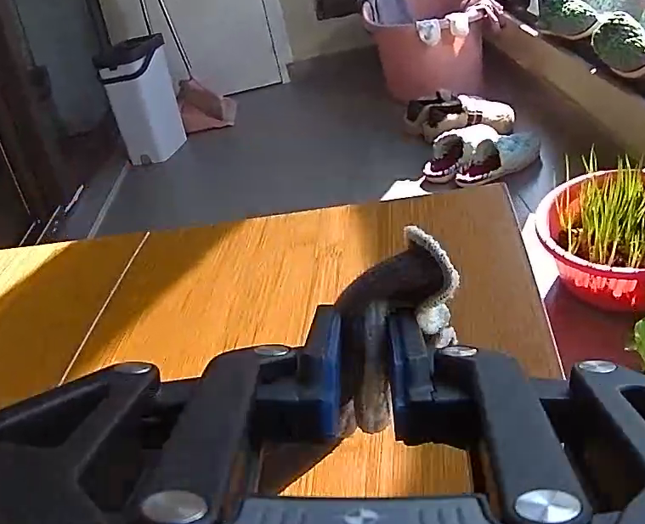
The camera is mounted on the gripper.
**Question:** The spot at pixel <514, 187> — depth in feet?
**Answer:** The spot at pixel <514, 187> lies at roughly 4.8 feet from the camera.

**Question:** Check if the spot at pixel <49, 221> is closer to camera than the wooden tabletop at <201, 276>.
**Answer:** No

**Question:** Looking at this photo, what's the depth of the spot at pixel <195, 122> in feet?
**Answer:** Measured from the camera, the spot at pixel <195, 122> is 7.5 feet away.

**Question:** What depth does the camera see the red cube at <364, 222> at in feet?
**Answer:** I can't tell, because I don't see any red cube.

